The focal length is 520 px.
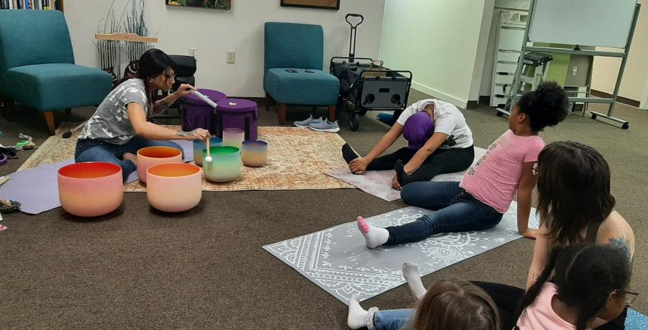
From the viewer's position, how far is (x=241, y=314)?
1.61 m

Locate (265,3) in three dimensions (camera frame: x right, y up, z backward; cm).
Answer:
(-53, 146, -467)

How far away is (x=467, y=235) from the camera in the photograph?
228 centimetres

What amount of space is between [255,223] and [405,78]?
2363 mm

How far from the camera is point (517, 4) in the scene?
18.6 ft

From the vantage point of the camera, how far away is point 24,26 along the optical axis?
358 centimetres

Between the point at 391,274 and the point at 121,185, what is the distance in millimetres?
1185

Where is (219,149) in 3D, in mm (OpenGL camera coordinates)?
(-564, 81, -2784)

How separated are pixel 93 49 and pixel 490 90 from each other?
412 centimetres

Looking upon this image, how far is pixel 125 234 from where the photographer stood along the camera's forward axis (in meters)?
2.07

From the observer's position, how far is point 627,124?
503cm

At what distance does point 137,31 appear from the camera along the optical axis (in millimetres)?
4389

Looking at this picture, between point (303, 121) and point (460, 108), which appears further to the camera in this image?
point (460, 108)

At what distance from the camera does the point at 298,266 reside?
1.91 meters

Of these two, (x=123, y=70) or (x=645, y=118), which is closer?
(x=123, y=70)

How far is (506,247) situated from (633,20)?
4.23 metres

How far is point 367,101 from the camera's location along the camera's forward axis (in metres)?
4.19

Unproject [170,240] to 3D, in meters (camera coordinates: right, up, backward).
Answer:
(-0.61, -0.30, -2.05)

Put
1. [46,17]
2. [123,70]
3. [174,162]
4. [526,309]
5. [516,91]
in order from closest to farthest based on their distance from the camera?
[526,309] → [174,162] → [46,17] → [123,70] → [516,91]

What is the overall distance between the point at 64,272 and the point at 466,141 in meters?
2.17

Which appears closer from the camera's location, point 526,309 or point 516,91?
point 526,309

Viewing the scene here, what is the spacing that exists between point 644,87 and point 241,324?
20.8 feet

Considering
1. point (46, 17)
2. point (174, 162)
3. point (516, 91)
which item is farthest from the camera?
point (516, 91)
